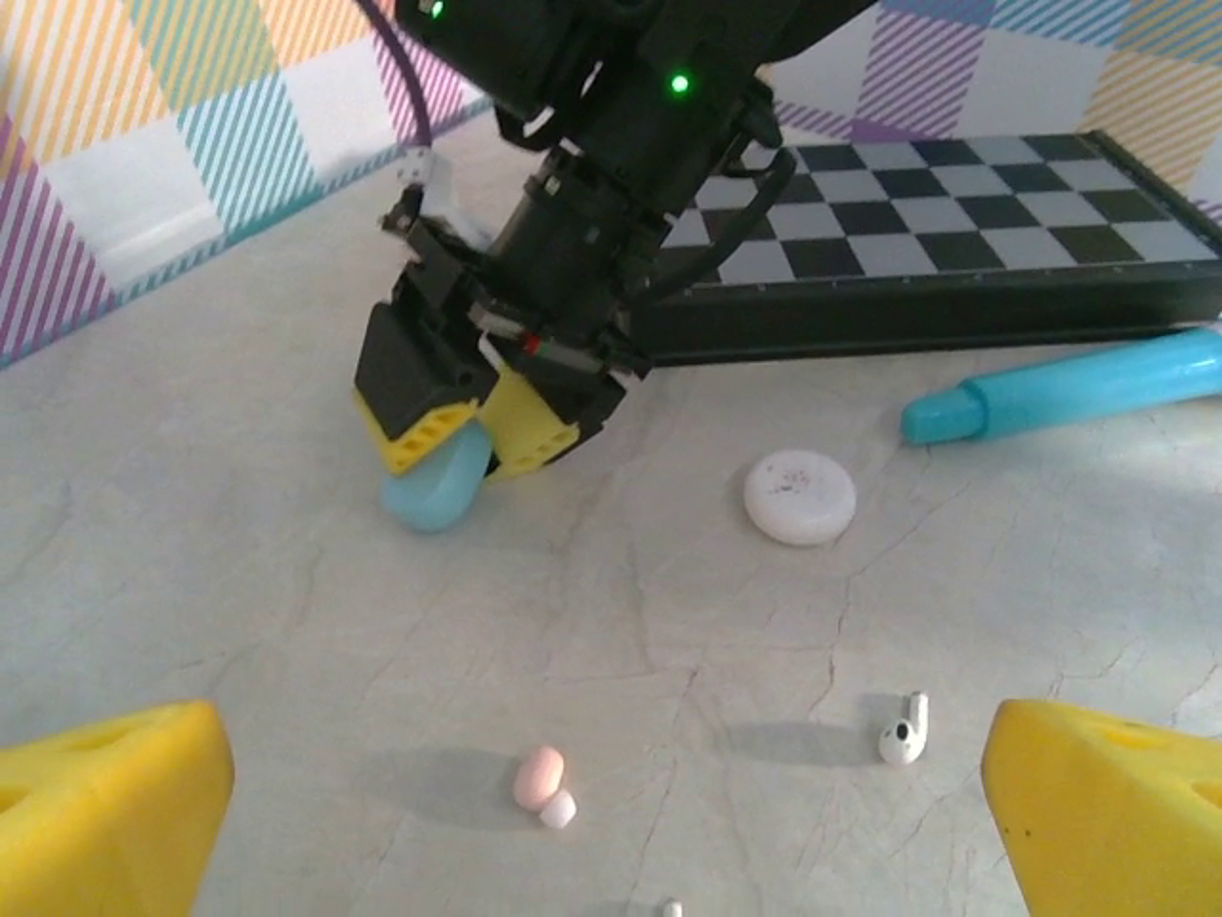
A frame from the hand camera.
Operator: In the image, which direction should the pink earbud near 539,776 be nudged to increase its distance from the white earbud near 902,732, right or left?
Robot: Left
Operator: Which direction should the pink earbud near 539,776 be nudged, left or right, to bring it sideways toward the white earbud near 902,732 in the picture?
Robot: Right
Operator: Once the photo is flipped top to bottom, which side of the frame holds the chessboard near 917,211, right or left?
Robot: Right
